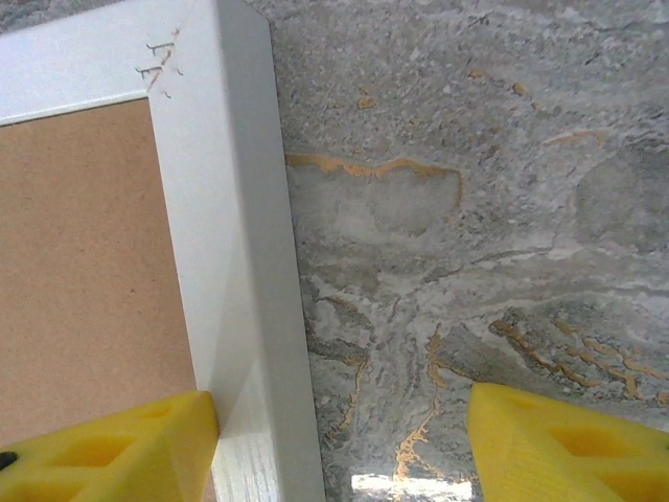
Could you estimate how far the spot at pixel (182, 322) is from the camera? about 3.9in
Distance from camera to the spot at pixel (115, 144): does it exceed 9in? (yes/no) no
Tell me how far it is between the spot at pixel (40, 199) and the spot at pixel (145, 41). about 2.1in
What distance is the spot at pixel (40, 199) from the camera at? about 4.1in
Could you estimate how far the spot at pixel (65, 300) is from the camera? about 4.3in
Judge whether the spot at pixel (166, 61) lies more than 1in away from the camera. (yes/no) yes
